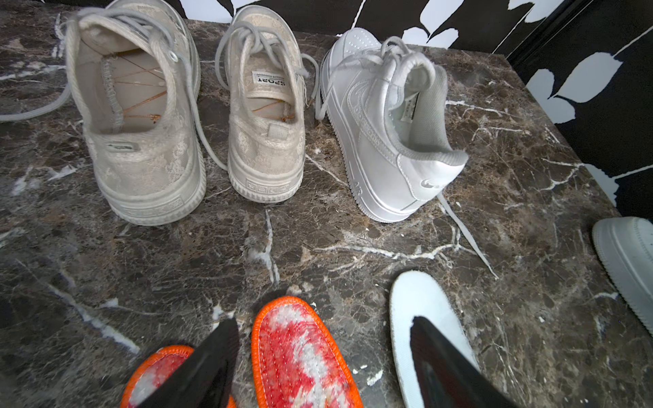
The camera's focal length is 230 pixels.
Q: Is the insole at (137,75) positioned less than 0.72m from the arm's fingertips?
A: Yes
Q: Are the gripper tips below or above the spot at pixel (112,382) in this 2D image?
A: Above
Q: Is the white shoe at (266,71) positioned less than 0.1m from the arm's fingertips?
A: No
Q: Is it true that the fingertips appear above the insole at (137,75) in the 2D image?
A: No
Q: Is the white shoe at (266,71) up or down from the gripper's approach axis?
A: Up
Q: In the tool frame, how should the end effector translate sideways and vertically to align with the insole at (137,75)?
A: Left: 0.198m, up: 0.087m
